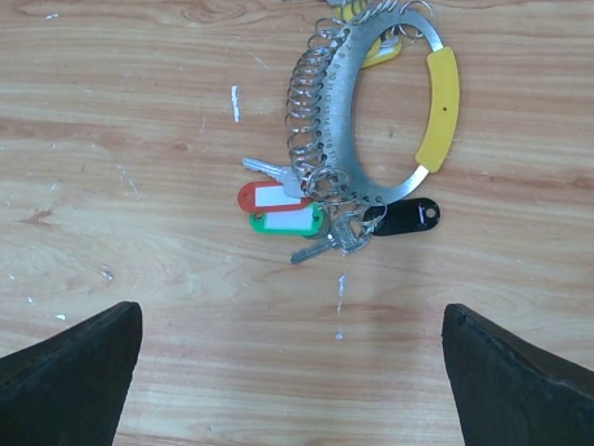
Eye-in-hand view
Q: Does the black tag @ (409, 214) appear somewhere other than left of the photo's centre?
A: Yes.
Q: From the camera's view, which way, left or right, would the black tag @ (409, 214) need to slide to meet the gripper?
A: Left.
